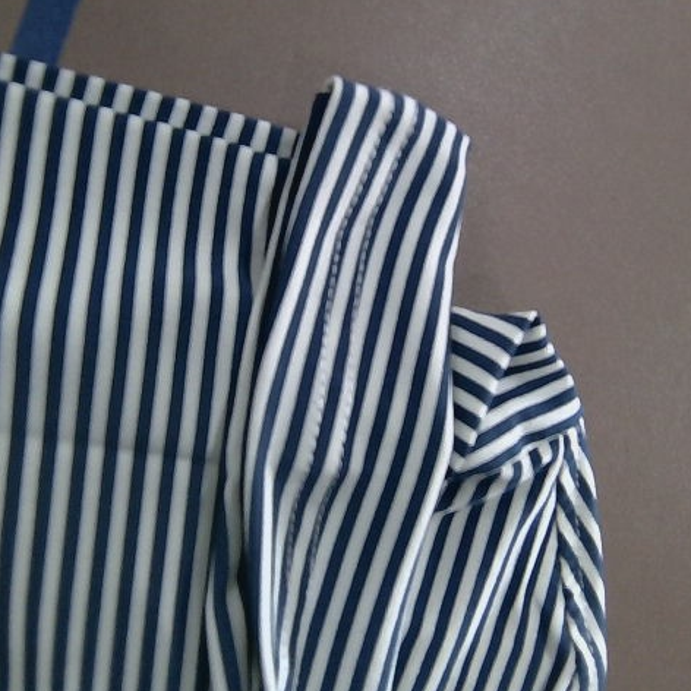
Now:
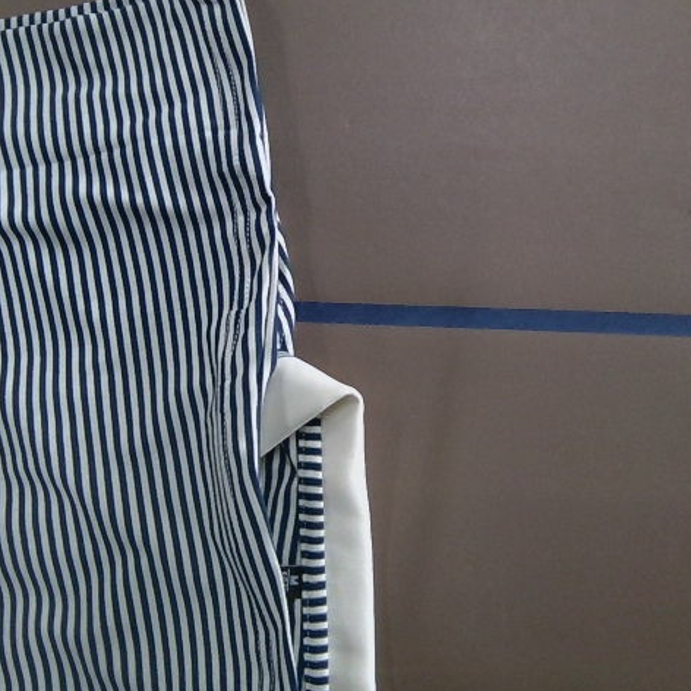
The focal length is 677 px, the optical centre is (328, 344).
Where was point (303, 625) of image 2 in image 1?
out of view
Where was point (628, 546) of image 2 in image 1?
out of view
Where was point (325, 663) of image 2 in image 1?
out of view
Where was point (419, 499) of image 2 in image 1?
out of view
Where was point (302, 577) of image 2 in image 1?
out of view
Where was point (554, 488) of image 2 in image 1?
out of view
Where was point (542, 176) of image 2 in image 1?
out of view
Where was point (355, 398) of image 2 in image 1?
out of view
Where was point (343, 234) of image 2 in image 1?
[688, 658]
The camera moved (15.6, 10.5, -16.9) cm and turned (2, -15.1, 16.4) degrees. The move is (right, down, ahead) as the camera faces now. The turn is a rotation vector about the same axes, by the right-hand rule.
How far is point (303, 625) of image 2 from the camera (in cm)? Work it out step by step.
Match in image 1: out of view, so can't triangulate
Depth ≈ 29.7 cm
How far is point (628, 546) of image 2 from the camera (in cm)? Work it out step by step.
Match in image 1: out of view, so can't triangulate
Depth ≈ 30.0 cm
